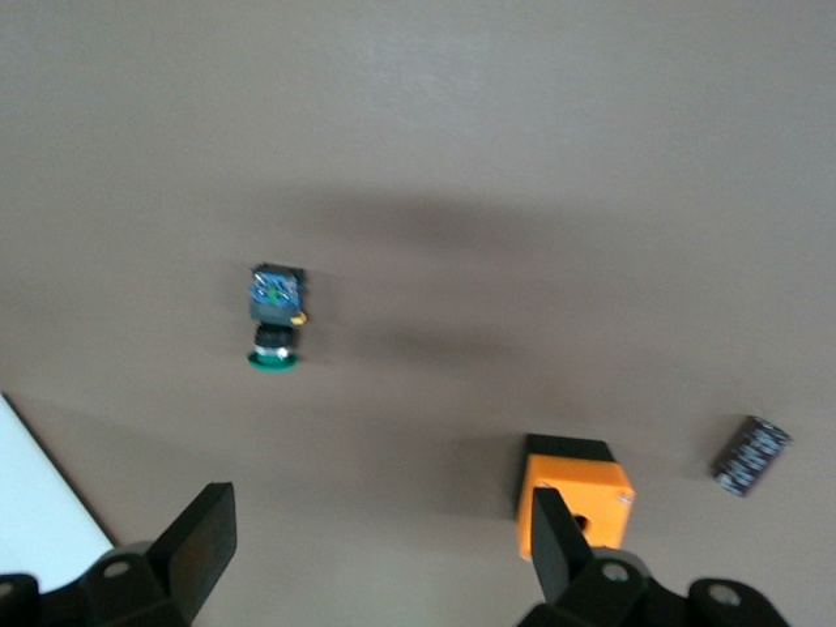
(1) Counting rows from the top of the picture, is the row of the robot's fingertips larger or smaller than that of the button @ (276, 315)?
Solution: larger
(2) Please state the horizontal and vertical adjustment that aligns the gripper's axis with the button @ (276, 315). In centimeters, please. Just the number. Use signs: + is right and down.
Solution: [-9.5, -3.5]
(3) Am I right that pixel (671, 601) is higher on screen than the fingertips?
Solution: no
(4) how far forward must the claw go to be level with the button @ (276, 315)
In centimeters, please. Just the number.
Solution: 21.7
